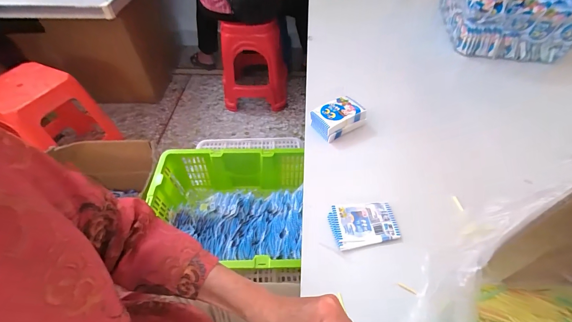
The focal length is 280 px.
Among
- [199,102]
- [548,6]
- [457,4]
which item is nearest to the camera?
[548,6]

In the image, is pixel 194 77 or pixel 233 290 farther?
pixel 194 77

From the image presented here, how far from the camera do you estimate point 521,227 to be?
30.1cm

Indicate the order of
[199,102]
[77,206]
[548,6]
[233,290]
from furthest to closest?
[199,102] → [548,6] → [233,290] → [77,206]

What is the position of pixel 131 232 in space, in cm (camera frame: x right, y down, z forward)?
(-18.2, 8.4, 32.9)

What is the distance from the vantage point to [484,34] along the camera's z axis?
769 millimetres

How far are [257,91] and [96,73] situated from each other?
83.7 centimetres

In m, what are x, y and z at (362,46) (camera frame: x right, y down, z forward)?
(0.378, -0.567, 1.387)

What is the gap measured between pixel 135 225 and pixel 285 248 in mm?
464

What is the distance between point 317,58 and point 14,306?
162.3 cm

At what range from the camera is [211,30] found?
144.4 cm

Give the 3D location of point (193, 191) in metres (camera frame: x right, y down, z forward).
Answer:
(-0.316, 0.103, 0.950)

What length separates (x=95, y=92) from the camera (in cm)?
153.9

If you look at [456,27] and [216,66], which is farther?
[216,66]

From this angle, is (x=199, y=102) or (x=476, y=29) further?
(x=199, y=102)

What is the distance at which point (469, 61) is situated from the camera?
2.783 feet

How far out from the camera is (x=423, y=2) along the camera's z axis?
1.108m

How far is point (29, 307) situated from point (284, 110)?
4.938 feet

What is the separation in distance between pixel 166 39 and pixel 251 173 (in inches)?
38.68

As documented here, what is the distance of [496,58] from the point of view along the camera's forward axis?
2.710 feet

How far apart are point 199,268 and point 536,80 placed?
106.0cm

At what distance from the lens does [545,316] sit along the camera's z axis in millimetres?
356

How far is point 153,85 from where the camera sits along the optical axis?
59.93 inches
